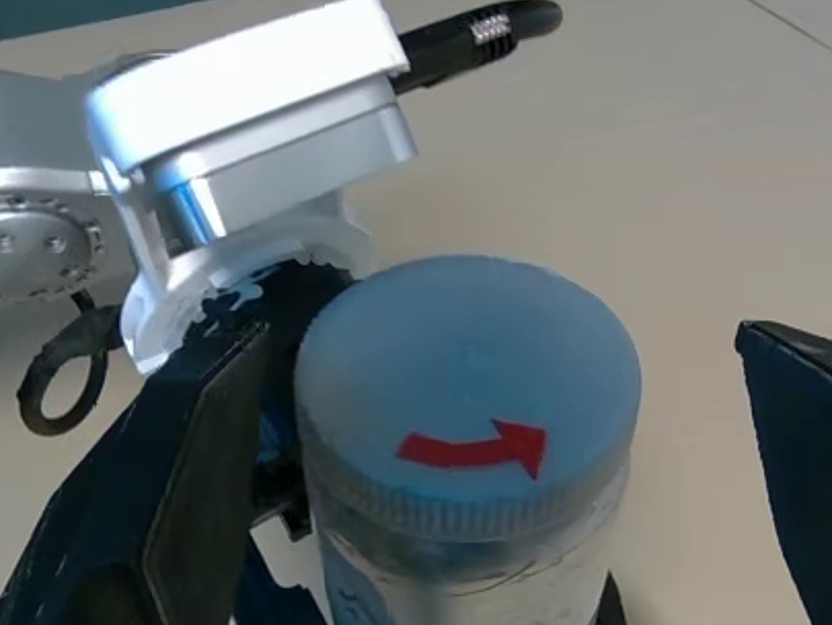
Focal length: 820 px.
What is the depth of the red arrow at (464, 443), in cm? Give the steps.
Physical span ≈ 2.0 cm
Opposite edges: (407, 437), (544, 453)
Span in pixels = √((544 − 407)² + (453 − 437)²) = 138 px
Distance = focal length × physical span / span in pixels = 820 × 2.0 / 138 = 11.9 cm
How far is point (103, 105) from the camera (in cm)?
12.2
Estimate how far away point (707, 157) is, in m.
0.503
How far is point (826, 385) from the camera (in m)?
0.100
